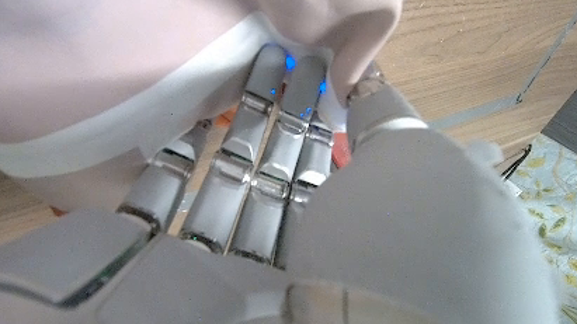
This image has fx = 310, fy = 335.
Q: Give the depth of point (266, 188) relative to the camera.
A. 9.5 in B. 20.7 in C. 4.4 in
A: C
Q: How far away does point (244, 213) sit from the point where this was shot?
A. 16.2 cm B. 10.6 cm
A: B
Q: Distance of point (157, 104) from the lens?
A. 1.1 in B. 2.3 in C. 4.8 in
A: C
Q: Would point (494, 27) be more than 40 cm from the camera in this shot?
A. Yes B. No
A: B
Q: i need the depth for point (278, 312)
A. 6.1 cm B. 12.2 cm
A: A
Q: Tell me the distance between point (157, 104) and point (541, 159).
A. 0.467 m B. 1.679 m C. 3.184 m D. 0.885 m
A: D
